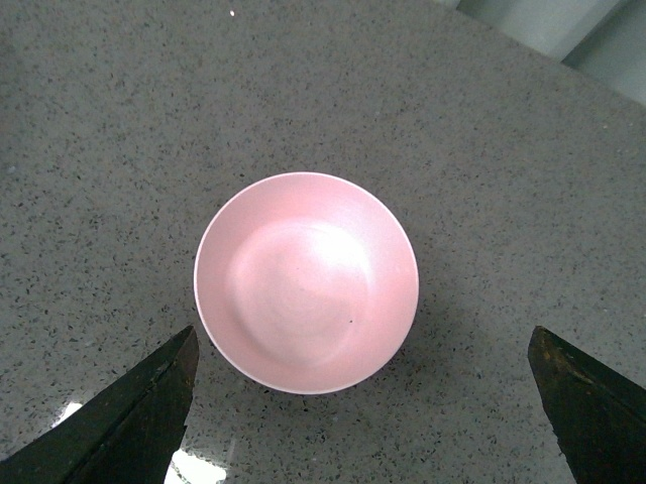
Which is closer to where the photo was taken from, point (505,244) or point (317,397)? Answer: point (317,397)
How far is point (268,143) from where the picture was taken (centimetres)? A rough figure will do. Leave out the unit. Answer: 28
whats closer to the camera point (329,79) or the bowl at (303,282) Answer: bowl at (303,282)
Give me the depth of point (631,45). Give it in centimetres. A rough figure will do. Leave out the unit. Answer: 37
From the bowl at (303,282), how far is point (505,244) (centimetres)? A rough figure will do. Leave out the unit. Answer: 15
I want to know how far point (418,373) is from the camera. Give it in centimetres. A rough figure will do. Leave out the unit. Answer: 25
need distance point (170,165) to point (329,79)
Give it in centimetres. A rough figure will do. Leave out the unit. Answer: 14
